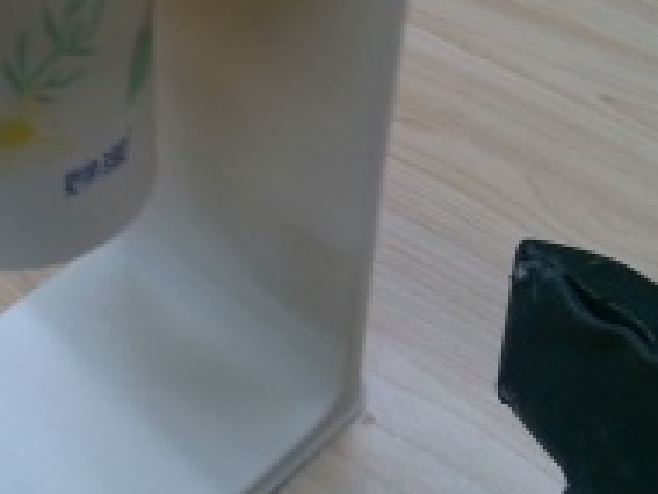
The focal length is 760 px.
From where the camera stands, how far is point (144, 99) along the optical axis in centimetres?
12.8

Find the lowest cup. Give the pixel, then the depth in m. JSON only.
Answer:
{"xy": [15, 109], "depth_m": 0.105}

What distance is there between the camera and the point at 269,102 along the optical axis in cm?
16.4

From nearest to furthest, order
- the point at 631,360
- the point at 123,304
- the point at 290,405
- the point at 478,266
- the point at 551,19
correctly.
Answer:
1. the point at 631,360
2. the point at 290,405
3. the point at 123,304
4. the point at 478,266
5. the point at 551,19

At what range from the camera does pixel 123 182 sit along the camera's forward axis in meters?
0.133

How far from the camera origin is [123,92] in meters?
0.119

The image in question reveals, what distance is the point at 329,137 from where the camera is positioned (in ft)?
0.511

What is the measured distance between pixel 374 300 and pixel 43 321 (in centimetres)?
10.8

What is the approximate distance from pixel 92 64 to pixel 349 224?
2.94 inches

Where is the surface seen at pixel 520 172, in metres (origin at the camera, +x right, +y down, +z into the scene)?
(0.069, -0.028, 0.302)

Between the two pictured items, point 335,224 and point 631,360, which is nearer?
point 631,360

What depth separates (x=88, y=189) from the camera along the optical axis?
0.410 feet

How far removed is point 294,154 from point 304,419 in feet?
0.265

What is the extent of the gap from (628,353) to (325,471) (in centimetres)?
14.7

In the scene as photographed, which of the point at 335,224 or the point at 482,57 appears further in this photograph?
the point at 482,57

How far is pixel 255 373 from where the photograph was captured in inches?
8.59

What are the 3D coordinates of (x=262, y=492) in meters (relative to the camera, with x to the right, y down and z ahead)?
(-0.018, 0.066, 0.204)

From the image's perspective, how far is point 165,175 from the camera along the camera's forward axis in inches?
8.46
